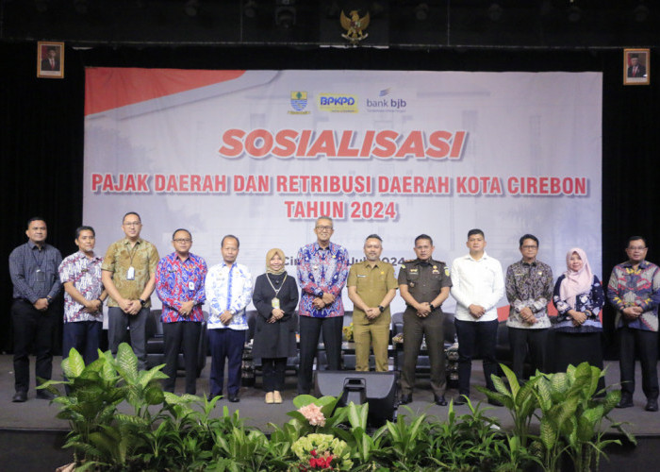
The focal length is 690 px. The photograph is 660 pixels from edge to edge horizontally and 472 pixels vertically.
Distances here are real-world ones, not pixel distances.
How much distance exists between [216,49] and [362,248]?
2.60m

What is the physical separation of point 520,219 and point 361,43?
2.37 meters

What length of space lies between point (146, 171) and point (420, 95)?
2887 mm

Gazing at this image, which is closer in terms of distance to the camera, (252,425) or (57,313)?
(252,425)

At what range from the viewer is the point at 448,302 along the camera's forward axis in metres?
6.98

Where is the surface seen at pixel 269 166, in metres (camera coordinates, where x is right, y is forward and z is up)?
(-0.62, 6.99, 0.71)

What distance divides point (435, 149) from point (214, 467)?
4.43m

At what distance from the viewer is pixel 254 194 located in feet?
22.9

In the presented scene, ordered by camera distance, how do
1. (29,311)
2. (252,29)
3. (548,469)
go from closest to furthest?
(548,469) → (29,311) → (252,29)

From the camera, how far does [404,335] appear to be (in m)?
4.93

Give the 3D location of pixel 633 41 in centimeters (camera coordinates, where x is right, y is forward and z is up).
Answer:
(287, 649, 184)

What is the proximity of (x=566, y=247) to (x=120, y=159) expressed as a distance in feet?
15.1

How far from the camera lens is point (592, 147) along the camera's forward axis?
6.96 meters

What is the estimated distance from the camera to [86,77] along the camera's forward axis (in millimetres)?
7047

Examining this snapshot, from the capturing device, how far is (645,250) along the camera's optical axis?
4.80 m

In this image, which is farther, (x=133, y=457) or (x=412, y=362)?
(x=412, y=362)

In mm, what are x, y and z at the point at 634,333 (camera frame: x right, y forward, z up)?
(2089, 4715, -670)

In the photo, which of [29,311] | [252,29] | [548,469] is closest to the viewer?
[548,469]

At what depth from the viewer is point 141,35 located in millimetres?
6598

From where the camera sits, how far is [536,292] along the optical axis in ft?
16.0

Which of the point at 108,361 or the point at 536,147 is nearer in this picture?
the point at 108,361

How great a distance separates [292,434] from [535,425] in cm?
151

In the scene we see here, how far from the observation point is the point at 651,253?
7176 mm
